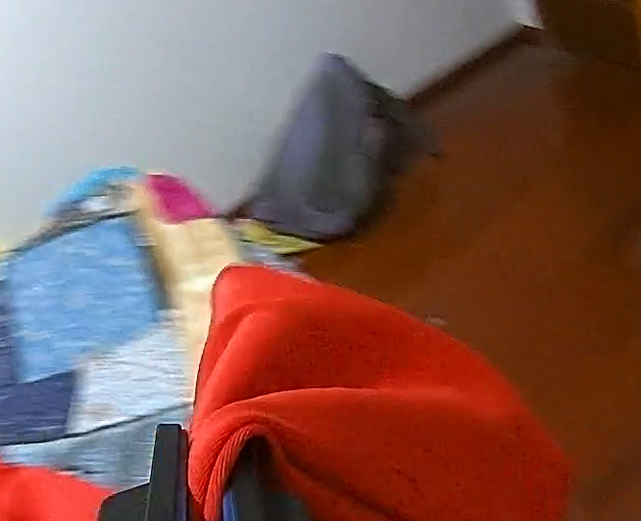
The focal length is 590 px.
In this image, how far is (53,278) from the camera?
70.0cm

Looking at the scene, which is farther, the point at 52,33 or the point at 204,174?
the point at 204,174

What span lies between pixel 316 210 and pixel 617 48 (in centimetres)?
107.0

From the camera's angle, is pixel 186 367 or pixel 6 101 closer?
pixel 186 367

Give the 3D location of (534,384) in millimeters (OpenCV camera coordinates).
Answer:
(371, 199, 941)

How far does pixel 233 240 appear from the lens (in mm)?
767

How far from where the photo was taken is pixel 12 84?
1226 mm

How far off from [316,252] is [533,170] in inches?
22.94

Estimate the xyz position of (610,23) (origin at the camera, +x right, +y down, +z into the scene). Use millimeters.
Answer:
(897, -694, 1507)

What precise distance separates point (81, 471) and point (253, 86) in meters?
1.321

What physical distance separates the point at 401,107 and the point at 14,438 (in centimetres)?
129.2

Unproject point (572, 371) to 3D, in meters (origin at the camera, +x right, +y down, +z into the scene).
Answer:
(0.437, 0.177, 0.930)

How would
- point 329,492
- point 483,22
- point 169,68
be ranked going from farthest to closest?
point 483,22 > point 169,68 > point 329,492

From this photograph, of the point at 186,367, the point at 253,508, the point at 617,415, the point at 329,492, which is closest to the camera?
the point at 253,508

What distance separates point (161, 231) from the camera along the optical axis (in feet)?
2.470

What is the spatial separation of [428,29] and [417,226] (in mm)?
736

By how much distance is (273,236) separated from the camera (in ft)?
4.818

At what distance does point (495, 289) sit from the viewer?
1138 millimetres

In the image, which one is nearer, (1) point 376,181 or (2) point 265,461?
(2) point 265,461

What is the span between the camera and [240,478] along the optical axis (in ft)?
0.316

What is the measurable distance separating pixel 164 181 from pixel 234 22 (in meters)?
0.809

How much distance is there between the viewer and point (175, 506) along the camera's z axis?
0.292ft

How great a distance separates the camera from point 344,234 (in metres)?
1.442
